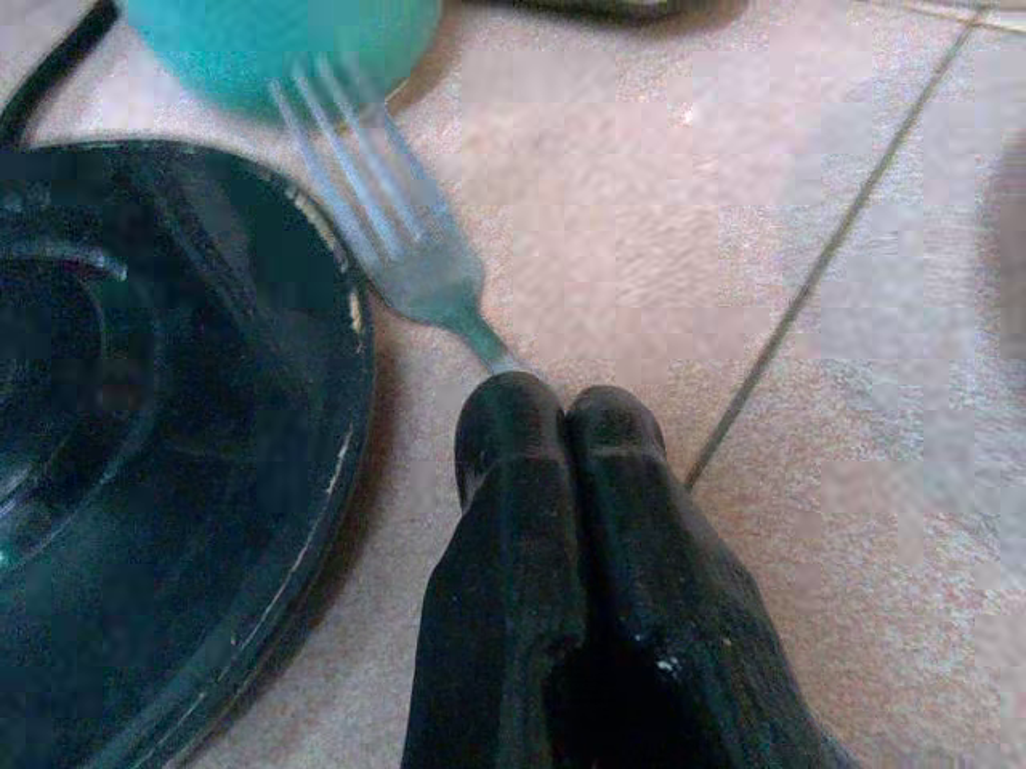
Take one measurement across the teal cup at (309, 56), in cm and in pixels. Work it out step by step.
Real span ≈ 6.2 cm
Edge pixels: (157, 56), (420, 56)
Apparent span = 420 − 157 = 263 px
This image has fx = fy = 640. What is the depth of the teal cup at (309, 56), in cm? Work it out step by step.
Distance from the camera = focal length × real span / apparent span = 640 × 6.2 / 263 = 15.1 cm
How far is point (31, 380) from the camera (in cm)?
11.4
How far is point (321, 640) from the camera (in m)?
0.10
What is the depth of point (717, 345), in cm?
12.4
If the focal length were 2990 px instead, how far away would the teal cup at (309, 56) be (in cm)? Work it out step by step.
Distance from the camera = focal length × real span / apparent span = 2990 × 6.2 / 263 = 70.5 cm
